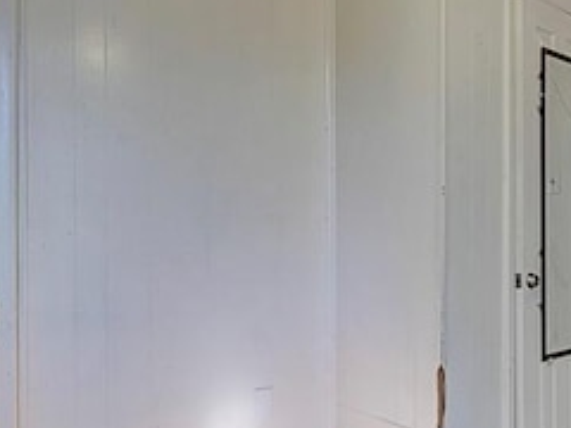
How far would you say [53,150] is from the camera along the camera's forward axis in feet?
7.50

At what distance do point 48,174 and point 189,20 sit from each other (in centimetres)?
80

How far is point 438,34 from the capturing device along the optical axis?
2.55m

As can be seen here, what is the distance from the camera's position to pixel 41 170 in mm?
2258

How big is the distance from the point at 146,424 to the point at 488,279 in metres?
1.39

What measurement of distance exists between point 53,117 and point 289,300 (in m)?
1.15

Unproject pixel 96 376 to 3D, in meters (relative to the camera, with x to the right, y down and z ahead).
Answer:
(-0.64, 0.56, 2.33)

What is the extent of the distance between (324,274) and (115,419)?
107 centimetres

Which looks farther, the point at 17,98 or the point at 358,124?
the point at 358,124

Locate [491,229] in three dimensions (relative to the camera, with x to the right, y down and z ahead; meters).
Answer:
(0.80, 0.07, 2.64)

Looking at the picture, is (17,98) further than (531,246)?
No

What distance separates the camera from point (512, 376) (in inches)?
105

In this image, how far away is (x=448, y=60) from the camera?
2.55 meters

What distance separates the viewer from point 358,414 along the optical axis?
2.82 meters

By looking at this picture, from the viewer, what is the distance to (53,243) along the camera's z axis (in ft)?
7.43

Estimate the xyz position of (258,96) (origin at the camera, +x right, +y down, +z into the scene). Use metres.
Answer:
(-0.10, -0.45, 2.81)

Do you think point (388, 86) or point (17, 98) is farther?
point (388, 86)

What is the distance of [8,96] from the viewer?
86.9 inches

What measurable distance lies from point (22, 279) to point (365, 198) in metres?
1.35

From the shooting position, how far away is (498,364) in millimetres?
2620

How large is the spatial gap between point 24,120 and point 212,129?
694mm
